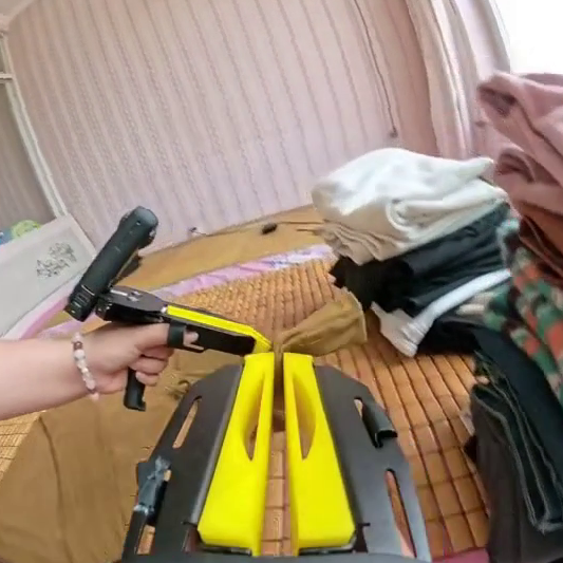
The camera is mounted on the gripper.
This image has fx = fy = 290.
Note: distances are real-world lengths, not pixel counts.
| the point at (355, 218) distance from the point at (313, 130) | 1.393 m. |
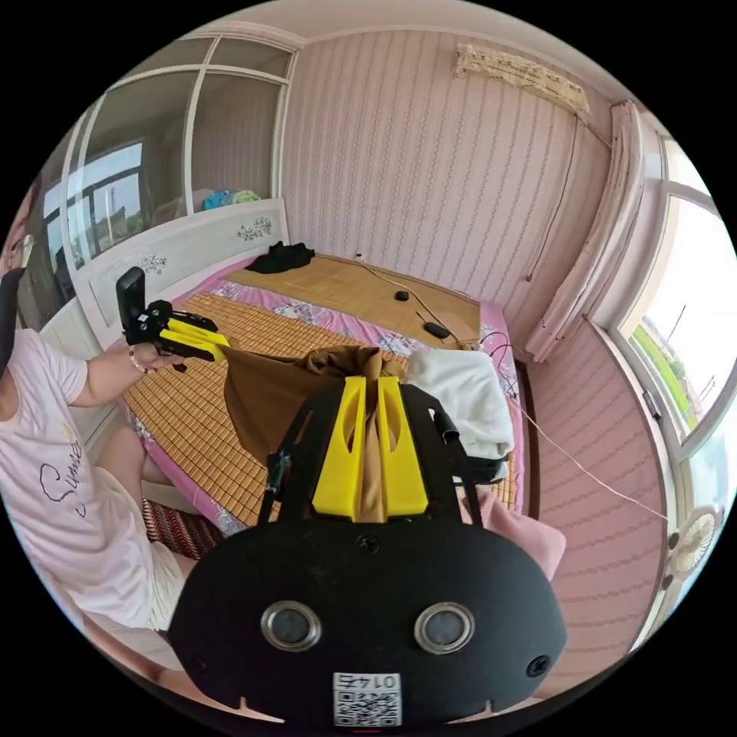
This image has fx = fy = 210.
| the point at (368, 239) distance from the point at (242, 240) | 0.985 m. |
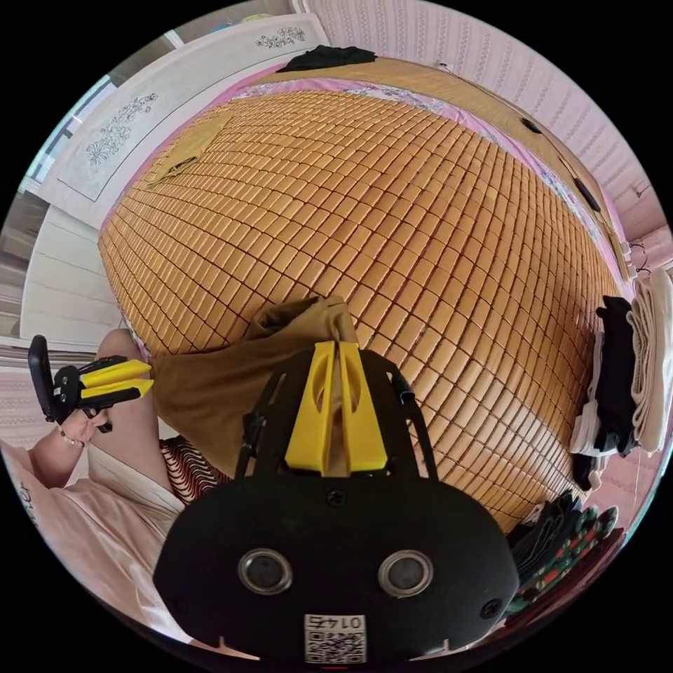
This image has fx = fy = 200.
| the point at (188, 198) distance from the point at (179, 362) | 0.327 m. |
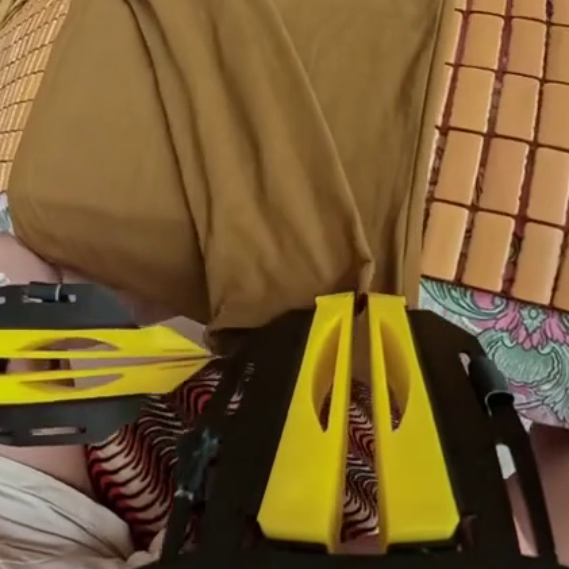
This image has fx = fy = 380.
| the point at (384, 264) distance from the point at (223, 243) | 0.090 m. |
